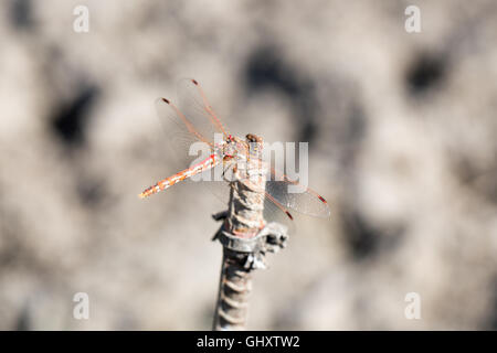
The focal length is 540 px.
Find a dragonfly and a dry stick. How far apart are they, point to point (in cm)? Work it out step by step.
Dragonfly: at (223, 153), depth: about 15.0 cm
Dry stick: at (244, 243), depth: about 14.2 cm
Difference across the image: about 2.4 cm
Depth difference = 15.0 - 14.2 = 0.8 cm
Total distance = sqrt(difference across the image^2 + depth difference^2) = sqrt(2.4^2 + 0.8^2) = 2.5 cm
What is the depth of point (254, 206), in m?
0.141
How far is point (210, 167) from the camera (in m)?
0.154
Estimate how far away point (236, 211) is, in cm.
14.2
